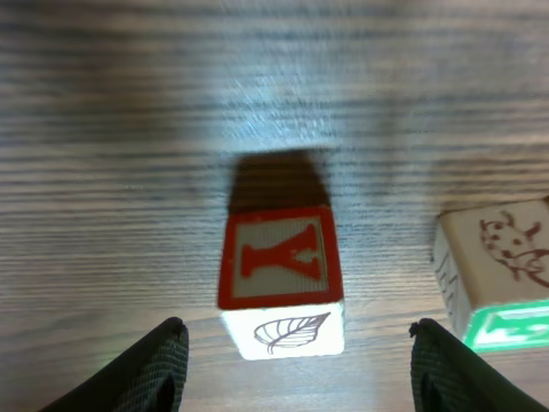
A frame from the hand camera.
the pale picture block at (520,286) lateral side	Right.
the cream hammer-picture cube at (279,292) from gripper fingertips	0.7 inches.
